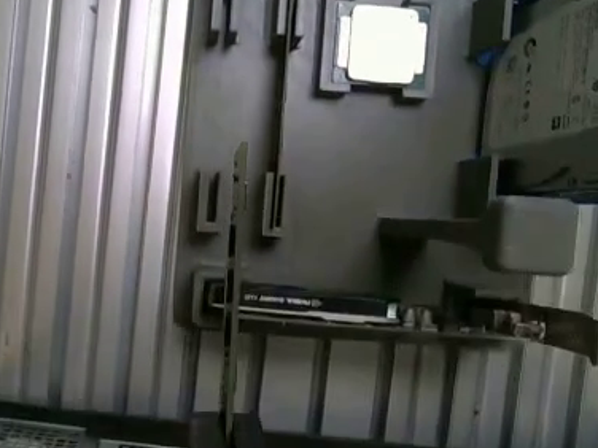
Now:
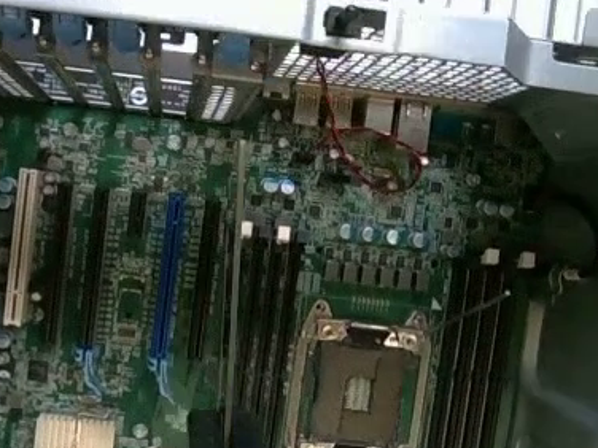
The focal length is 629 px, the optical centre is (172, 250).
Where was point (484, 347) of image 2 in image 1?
out of view
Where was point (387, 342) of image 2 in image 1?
out of view
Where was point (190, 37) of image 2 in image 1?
out of view
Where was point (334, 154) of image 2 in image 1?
out of view
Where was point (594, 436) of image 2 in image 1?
out of view
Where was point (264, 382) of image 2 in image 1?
out of view
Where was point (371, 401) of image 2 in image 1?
out of view
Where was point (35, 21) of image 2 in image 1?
out of view
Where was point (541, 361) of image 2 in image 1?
out of view
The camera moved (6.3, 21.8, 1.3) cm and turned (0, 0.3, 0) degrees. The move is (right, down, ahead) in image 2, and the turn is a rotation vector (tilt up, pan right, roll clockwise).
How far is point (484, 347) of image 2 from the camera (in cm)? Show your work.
Same point in image 1: out of view, so can't triangulate
Depth ≈ 35.6 cm
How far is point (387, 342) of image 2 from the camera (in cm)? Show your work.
Same point in image 1: out of view, so can't triangulate
Depth ≈ 35.7 cm
